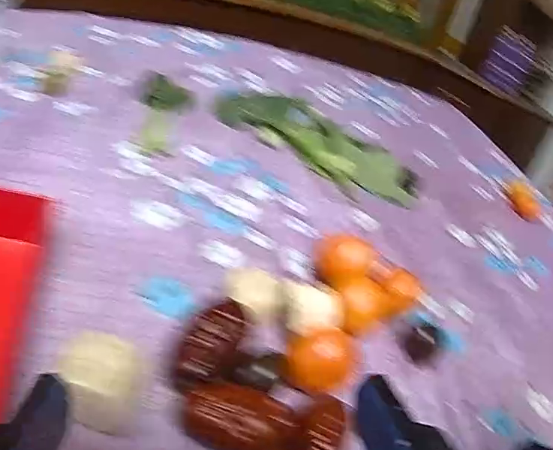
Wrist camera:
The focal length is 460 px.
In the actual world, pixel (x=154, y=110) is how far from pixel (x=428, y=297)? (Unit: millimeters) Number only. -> 284
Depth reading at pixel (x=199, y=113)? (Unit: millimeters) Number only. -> 429
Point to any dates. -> (x=240, y=421)
